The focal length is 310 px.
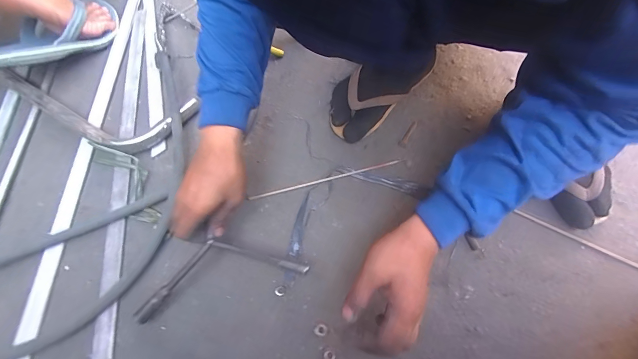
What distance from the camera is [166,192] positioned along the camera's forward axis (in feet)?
1.499

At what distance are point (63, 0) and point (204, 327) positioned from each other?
569 millimetres

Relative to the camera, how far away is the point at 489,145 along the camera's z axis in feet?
1.020

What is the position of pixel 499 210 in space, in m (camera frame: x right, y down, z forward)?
(0.179, 0.031, 0.305)

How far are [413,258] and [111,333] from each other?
1.232 feet

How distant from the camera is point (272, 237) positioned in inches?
17.74

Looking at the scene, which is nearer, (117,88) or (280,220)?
(280,220)

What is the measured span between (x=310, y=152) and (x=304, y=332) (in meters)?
0.267

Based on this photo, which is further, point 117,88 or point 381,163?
point 117,88

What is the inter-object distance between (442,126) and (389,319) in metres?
0.355

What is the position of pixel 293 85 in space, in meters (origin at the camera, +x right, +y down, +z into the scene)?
(-0.045, -0.170, 0.566)

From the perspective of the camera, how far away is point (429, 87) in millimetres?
568

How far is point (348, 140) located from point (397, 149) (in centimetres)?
8.2

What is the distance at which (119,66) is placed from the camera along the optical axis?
584mm

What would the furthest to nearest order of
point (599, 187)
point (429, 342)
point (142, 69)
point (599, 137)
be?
point (142, 69), point (599, 187), point (429, 342), point (599, 137)

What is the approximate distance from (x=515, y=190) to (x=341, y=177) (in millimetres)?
244

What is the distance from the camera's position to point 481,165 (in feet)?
1.001

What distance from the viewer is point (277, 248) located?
44.4 centimetres

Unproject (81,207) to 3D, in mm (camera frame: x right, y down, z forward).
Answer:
(-349, 41, 463)

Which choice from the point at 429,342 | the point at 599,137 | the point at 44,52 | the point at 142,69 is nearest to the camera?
the point at 599,137

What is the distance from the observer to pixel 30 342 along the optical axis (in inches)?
14.87

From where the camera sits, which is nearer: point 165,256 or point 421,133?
point 165,256

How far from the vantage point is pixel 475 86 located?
0.565 m
